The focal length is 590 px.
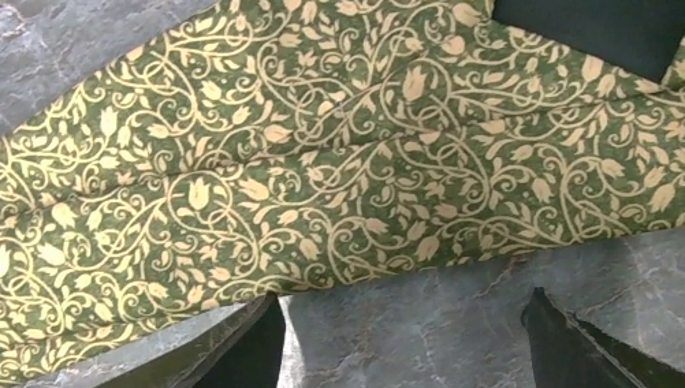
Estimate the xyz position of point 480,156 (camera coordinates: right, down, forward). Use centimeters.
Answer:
(3.3, -0.9, 13.9)

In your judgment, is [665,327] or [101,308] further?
[101,308]

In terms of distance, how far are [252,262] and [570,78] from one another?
91mm

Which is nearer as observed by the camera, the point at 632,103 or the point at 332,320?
the point at 632,103

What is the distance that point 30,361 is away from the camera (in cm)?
17.3

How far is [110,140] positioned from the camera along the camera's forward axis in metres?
0.166

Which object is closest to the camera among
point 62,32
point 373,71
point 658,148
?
point 658,148

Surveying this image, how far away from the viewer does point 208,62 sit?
15.8 centimetres

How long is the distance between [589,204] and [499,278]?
3.0cm

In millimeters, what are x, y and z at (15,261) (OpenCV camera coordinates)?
(-85, 18, 165)

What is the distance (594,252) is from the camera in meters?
0.143

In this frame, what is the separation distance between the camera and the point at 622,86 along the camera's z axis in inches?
5.38

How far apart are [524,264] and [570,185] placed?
0.081ft

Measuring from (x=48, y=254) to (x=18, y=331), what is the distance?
0.024 metres

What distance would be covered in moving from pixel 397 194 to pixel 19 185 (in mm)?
108

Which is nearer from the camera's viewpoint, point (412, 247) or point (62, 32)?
point (412, 247)

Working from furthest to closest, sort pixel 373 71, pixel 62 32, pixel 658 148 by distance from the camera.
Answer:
pixel 62 32
pixel 373 71
pixel 658 148

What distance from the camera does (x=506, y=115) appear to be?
0.468 feet

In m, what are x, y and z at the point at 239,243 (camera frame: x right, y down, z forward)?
(-0.025, 0.013, 0.152)

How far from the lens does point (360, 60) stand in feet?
0.498

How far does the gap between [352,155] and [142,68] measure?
61 mm

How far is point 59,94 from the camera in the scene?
0.585 ft

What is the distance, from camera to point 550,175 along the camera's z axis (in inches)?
5.36
